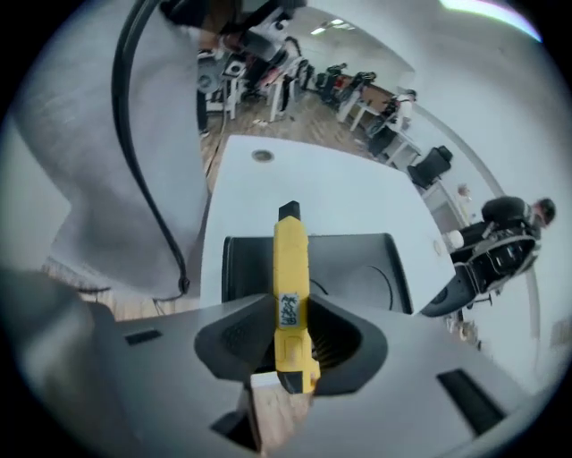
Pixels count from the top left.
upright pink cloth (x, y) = Can't see any upright pink cloth.
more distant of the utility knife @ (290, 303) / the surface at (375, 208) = The surface at (375, 208).
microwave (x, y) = Not found.
